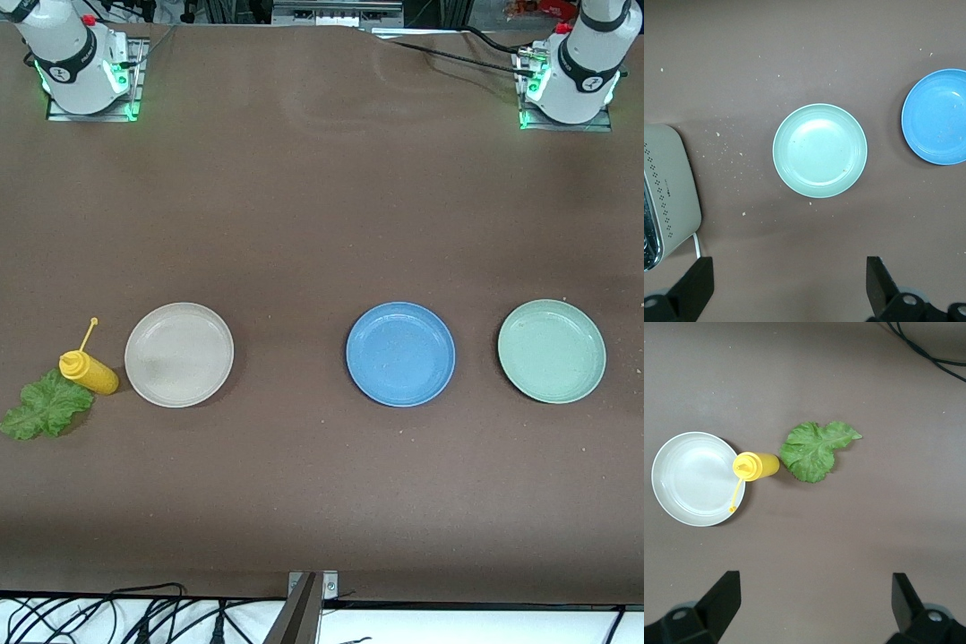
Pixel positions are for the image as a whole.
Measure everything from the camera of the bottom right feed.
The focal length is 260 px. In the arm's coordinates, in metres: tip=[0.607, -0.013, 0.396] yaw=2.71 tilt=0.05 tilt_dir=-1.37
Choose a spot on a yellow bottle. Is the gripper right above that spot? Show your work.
Yellow bottle: at (753, 465)
Spot straight below the gripper: (834, 497)
Error right in the picture ≈ -0.123 m
Error up in the picture ≈ 0.070 m
Picture right, in the arm's axes = (cos(yaw), sin(yaw)) = (cos(2.71), sin(2.71)) = (-0.908, 0.418)
Picture up, in the arm's axes = (-sin(yaw), cos(yaw)) = (-0.418, -0.908)
Move = error right · picture right + error up · picture up = -0.123 · (-0.908, 0.418) + 0.070 · (-0.418, -0.908) = (0.082, -0.115) m
New position = tip + move = (0.607, -0.013) + (0.082, -0.115) = (0.689, -0.128) m
Length of the move = √(0.082² + (-0.115)²) = 0.141 m
Lined up (within 0.02 m)? 0.141 ≥ 0.02, so no
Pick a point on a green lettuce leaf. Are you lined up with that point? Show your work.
Green lettuce leaf: at (814, 449)
Spot straight below the gripper: (834, 497)
Error right in the picture ≈ -0.039 m
Error up in the picture ≈ 0.101 m
Picture right, in the arm's axes = (cos(yaw), sin(yaw)) = (cos(2.71), sin(2.71)) = (-0.908, 0.418)
Picture up, in the arm's axes = (-sin(yaw), cos(yaw)) = (-0.418, -0.908)
Move = error right · picture right + error up · picture up = -0.039 · (-0.908, 0.418) + 0.101 · (-0.418, -0.908) = (-0.007, -0.108) m
New position = tip + move = (0.607, -0.013) + (-0.007, -0.108) = (0.600, -0.121) m
Length of the move = √((-0.007)² + (-0.108)²) = 0.108 m
Lined up (within 0.02 m)? 0.108 ≥ 0.02, so no
